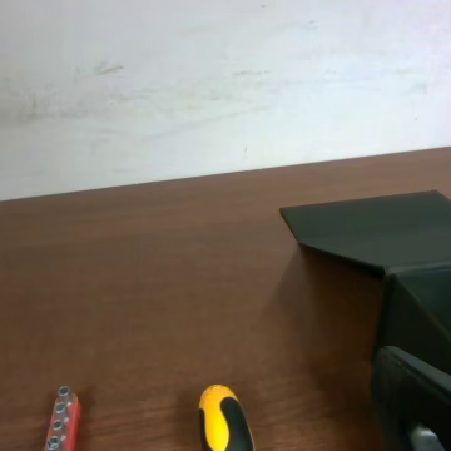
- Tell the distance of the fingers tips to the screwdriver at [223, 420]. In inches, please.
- Roughly 6.6 in
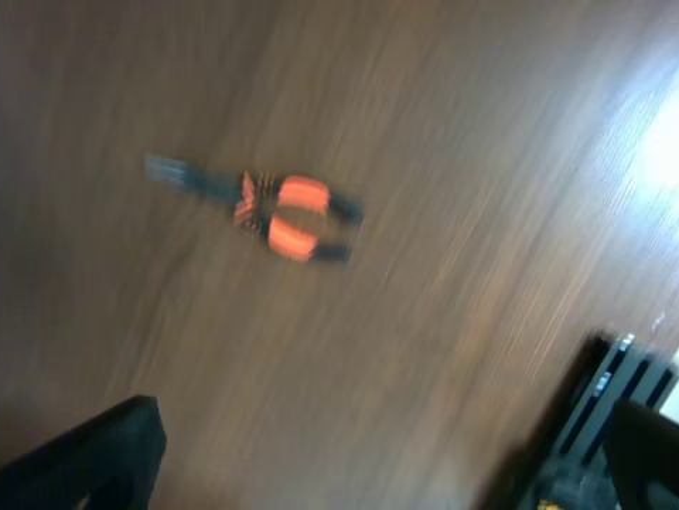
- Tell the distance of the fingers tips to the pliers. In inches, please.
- Roughly 10.7 in
